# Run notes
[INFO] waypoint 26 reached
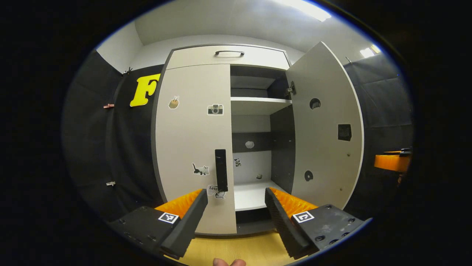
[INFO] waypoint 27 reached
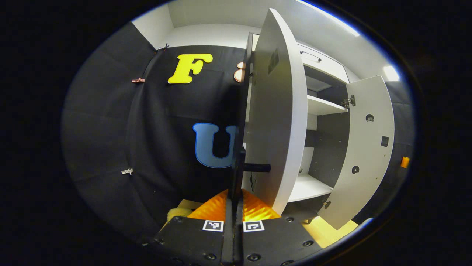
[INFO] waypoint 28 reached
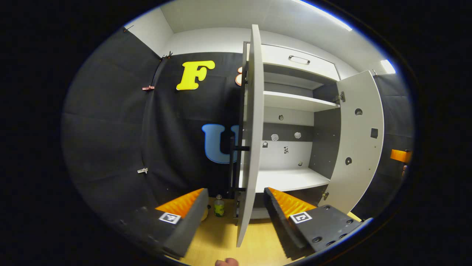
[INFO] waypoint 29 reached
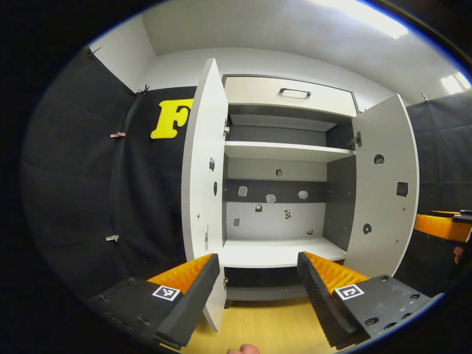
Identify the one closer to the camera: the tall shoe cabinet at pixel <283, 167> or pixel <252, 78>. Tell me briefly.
Should be pixel <252, 78>.
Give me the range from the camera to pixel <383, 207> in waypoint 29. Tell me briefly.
Somewhere near 0.288 meters.
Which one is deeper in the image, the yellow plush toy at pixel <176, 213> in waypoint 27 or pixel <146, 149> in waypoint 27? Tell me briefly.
Pixel <146, 149> in waypoint 27, I'd say.
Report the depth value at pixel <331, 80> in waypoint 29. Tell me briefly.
Approximately 0.951 meters.
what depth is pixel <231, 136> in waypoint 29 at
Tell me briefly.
Pixel <231, 136> in waypoint 29 sits about 0.777 meters away.
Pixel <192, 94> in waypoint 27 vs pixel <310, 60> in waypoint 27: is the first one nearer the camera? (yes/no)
no
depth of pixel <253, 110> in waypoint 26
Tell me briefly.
Depth: 0.548 meters.
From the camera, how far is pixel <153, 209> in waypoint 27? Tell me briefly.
0.632 meters, roughly.
